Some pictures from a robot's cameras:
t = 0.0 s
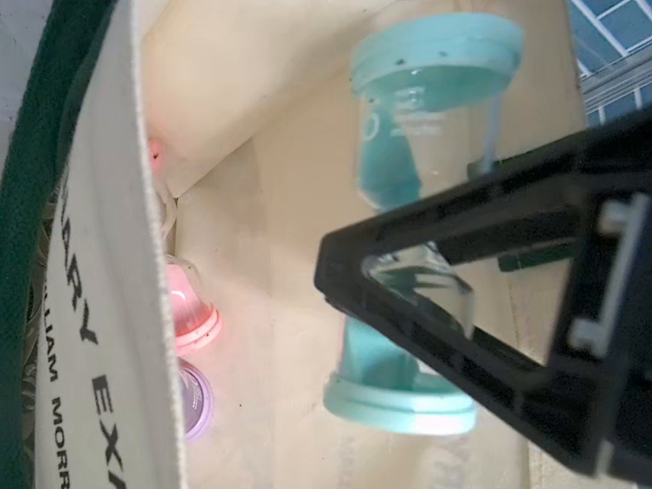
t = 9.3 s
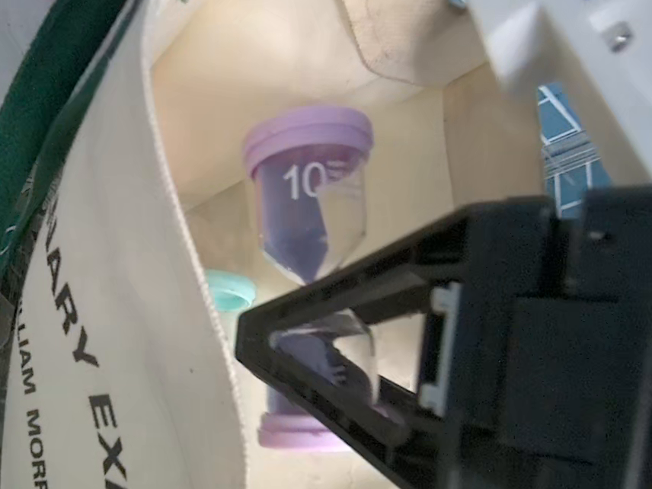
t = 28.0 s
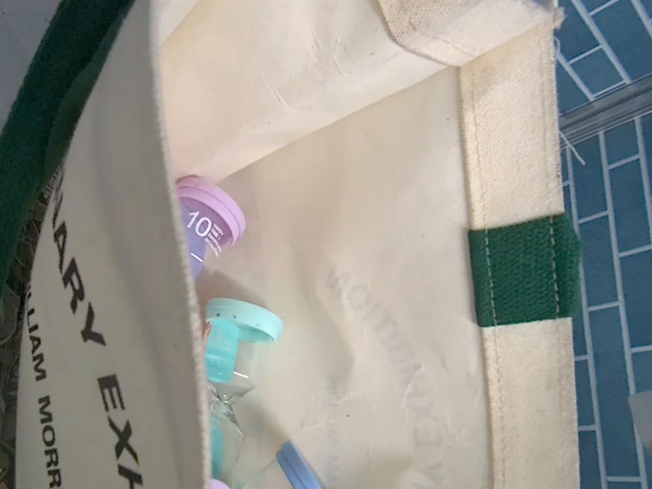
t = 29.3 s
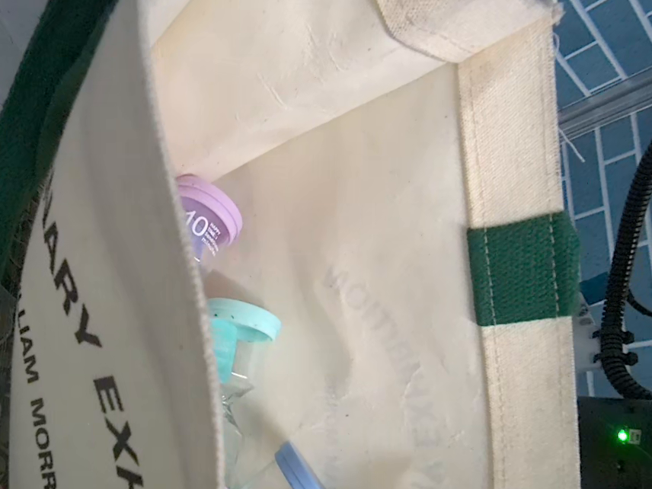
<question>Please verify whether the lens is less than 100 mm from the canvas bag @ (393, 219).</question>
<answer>no</answer>
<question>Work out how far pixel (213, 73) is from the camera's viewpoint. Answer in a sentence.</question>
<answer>The camera is separated from pixel (213, 73) by 218 mm.</answer>
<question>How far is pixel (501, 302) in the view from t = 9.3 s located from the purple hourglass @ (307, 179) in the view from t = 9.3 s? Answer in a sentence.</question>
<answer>Taking depth into account, pixel (501, 302) in the view from t = 9.3 s and the purple hourglass @ (307, 179) in the view from t = 9.3 s are 79 mm apart.</answer>
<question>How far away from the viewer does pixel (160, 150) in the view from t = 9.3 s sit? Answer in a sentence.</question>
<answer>The z-distance from the camera to pixel (160, 150) in the view from t = 9.3 s is 79 mm.</answer>
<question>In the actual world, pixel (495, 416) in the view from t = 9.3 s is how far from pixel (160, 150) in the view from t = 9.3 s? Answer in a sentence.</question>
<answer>The distance from pixel (495, 416) in the view from t = 9.3 s to pixel (160, 150) in the view from t = 9.3 s is 92 mm.</answer>
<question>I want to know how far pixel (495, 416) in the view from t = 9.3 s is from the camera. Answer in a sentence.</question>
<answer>The z-distance from the camera to pixel (495, 416) in the view from t = 9.3 s is 124 mm.</answer>
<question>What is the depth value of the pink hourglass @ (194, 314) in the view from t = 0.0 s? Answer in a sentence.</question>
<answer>The distance between the lens and the pink hourglass @ (194, 314) in the view from t = 0.0 s is 264 mm.</answer>
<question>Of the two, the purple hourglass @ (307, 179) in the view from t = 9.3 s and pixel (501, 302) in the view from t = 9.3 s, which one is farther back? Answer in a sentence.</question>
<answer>Of the purple hourglass @ (307, 179) in the view from t = 9.3 s and pixel (501, 302) in the view from t = 9.3 s, the more remote from the camera is the purple hourglass @ (307, 179) in the view from t = 9.3 s.</answer>
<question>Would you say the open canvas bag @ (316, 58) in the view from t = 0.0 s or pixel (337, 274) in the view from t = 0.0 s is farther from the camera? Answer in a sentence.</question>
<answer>Between the open canvas bag @ (316, 58) in the view from t = 0.0 s and pixel (337, 274) in the view from t = 0.0 s, the greater distance from the camera belongs to the open canvas bag @ (316, 58) in the view from t = 0.0 s.</answer>
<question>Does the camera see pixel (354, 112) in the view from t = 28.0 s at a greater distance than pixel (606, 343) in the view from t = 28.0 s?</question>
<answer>no</answer>
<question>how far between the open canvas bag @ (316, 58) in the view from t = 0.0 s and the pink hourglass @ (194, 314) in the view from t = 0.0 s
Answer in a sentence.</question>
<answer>Measured point to point, the open canvas bag @ (316, 58) in the view from t = 0.0 s and the pink hourglass @ (194, 314) in the view from t = 0.0 s are 131 mm apart.</answer>
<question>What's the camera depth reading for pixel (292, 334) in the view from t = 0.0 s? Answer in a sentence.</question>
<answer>Pixel (292, 334) in the view from t = 0.0 s has a depth from the camera of 258 mm.</answer>
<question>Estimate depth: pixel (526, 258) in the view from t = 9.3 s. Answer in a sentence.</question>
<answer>The range from the camera to pixel (526, 258) in the view from t = 9.3 s is 126 mm.</answer>
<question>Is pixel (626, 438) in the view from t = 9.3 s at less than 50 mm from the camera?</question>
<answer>no</answer>
